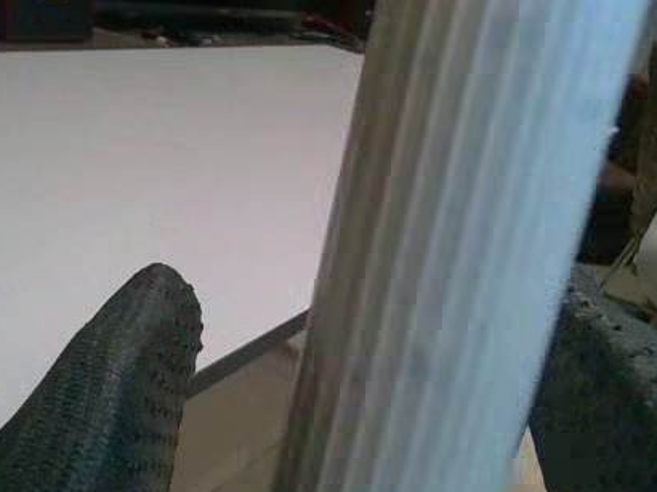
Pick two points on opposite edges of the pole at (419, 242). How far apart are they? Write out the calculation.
True size ~ 2.6 cm
Edges: (328, 223), (568, 275)
Size in the image = sqrt((568 - 328)**2 + (275 - 223)**2) = 246 px
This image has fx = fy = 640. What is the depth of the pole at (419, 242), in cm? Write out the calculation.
Distance from the camera = focal length * true size / size in the image = 640 * 2.6 / 246 = 6.8 cm
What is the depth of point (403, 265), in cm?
6.6
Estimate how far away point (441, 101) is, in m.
0.06
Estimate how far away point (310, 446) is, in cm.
7.4
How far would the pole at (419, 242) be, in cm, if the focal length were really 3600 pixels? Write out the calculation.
Distance from the camera = focal length * true size / size in the image = 3600 * 2.6 / 246 = 38.0 cm
